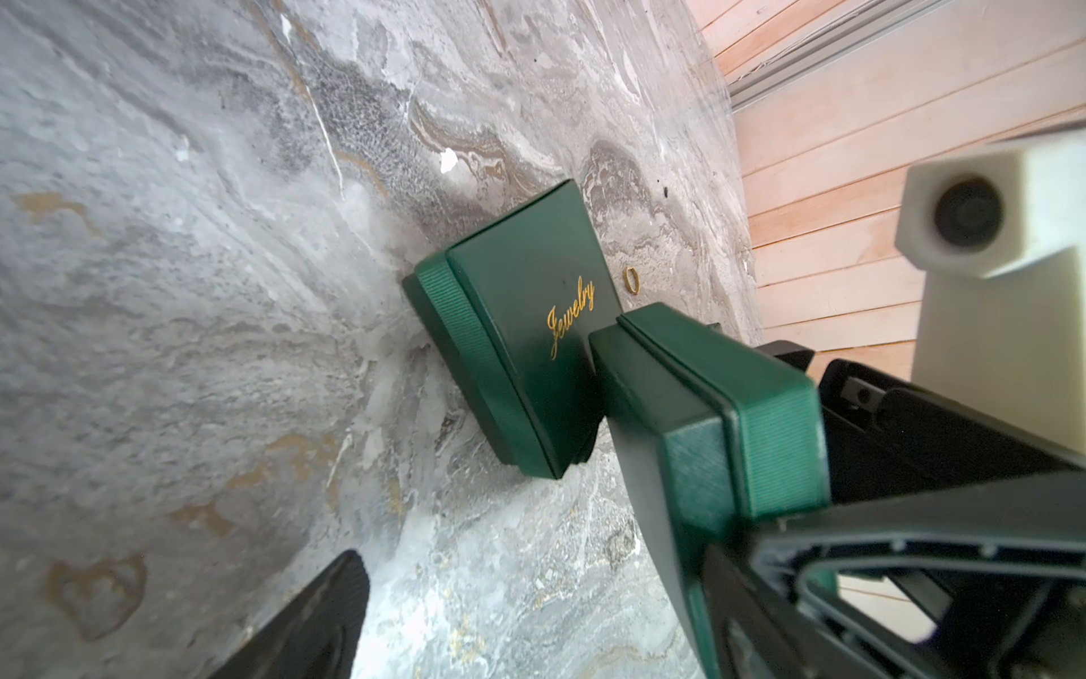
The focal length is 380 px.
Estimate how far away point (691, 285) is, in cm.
36.7
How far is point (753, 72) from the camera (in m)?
0.631
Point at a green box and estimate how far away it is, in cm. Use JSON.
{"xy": [511, 298], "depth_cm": 12.6}
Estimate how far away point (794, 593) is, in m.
0.089
